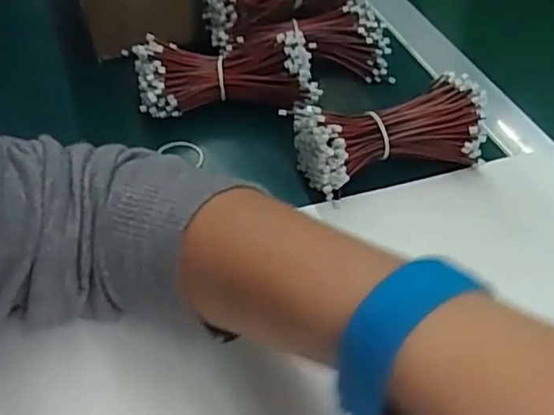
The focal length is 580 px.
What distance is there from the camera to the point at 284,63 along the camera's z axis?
1.327 feet

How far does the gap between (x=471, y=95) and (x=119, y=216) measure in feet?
0.779

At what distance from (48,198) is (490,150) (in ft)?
0.945

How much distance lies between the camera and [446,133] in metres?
0.378

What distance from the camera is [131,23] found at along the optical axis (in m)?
0.468

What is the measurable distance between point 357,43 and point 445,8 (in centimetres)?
92.9

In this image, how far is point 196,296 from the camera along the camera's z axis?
24.2 cm

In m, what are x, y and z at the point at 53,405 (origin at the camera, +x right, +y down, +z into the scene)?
(-0.109, 0.097, 0.286)

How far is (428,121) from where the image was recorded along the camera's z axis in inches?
14.86

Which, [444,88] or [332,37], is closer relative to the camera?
[444,88]

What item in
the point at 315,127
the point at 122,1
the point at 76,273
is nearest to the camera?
the point at 76,273

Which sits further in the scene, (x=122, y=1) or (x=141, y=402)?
(x=122, y=1)

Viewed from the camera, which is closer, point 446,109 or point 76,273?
point 76,273

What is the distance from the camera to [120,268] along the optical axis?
0.265 metres

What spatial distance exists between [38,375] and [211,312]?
0.112 m

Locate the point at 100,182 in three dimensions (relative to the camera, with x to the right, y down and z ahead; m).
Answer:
(-0.083, -0.012, 0.275)

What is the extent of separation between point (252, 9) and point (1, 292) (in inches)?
10.97

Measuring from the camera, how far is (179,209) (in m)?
0.247

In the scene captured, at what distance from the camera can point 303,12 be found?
454 mm

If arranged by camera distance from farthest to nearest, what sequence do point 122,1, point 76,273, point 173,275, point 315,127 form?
point 122,1, point 315,127, point 76,273, point 173,275

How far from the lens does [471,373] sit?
15.1 centimetres

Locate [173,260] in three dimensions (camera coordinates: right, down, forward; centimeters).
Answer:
(-4.3, 2.2, 24.3)

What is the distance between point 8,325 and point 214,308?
0.132 m
